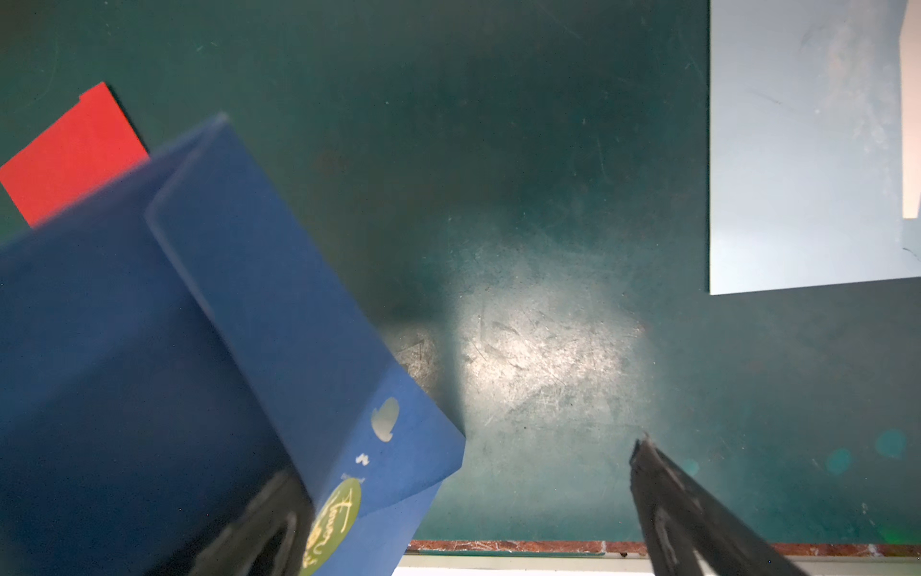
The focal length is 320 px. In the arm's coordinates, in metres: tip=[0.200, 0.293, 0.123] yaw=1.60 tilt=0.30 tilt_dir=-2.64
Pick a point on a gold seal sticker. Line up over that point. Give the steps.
Gold seal sticker: at (337, 517)
Where the gripper would land: (494, 331)
Error right in the picture ≈ -0.043 m
Error up in the picture ≈ -0.022 m
Picture right, in the arm's axes = (cos(yaw), sin(yaw)) = (cos(1.60), sin(1.60)) = (-0.029, 1.000)
Picture up, in the arm's axes = (-sin(yaw), cos(yaw)) = (-1.000, -0.029)
Move = error right × picture right + error up × picture up = -0.043 × (-0.029, 1.000) + (-0.022) × (-1.000, -0.029) = (0.023, -0.042) m
New position = tip + move = (0.200, 0.293) + (0.023, -0.042) = (0.223, 0.251) m
Distance to move = √(0.023² + (-0.042)²) = 0.048 m
Lined up before the move (within 0.02 m)? 0.048 ≥ 0.02, so no
